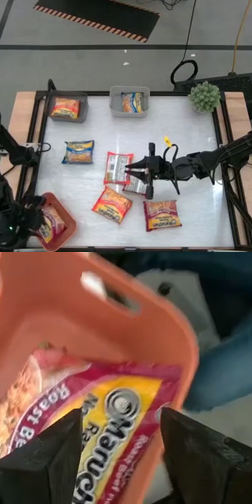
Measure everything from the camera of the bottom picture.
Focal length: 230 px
The left-right offset of the red-yellow Maruchan packet near (x=57, y=393) with respect to the end effector is 4 cm left.
Moving straight along its axis, the tool tip reaches the level of the red-yellow Maruchan packet near (x=57, y=393) after 5 cm.
